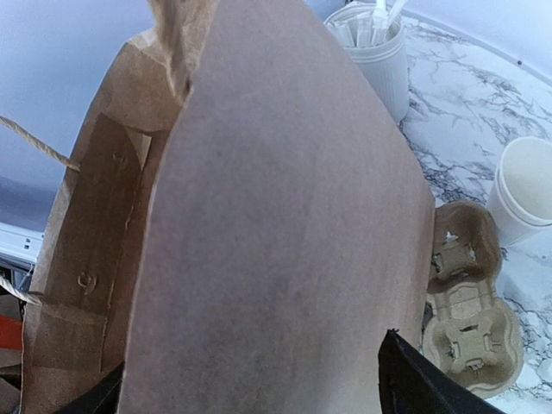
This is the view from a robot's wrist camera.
* **horizontal and vertical fingertip correction for the brown pulp cup carrier:** Right 0.211 meters and down 0.140 meters
